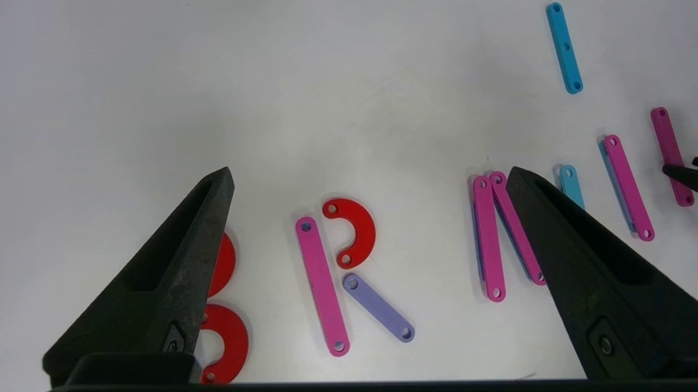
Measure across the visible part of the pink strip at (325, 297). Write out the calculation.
Real size ~ 13.1 cm
Opposite edges: (303, 217), (341, 355)
Size in pixels = sqrt((341 - 303)**2 + (355 - 217)**2) = 143 px
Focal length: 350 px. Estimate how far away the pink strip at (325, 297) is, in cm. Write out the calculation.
Distance from the camera = focal length * real size / size in pixels = 350 * 13.1 / 143 = 32.1 cm
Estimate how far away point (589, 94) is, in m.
0.428
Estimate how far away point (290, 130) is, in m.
0.350
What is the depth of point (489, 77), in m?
0.405
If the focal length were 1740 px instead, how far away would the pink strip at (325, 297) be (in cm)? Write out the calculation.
Distance from the camera = focal length * real size / size in pixels = 1740 * 13.1 / 143 = 159.4 cm
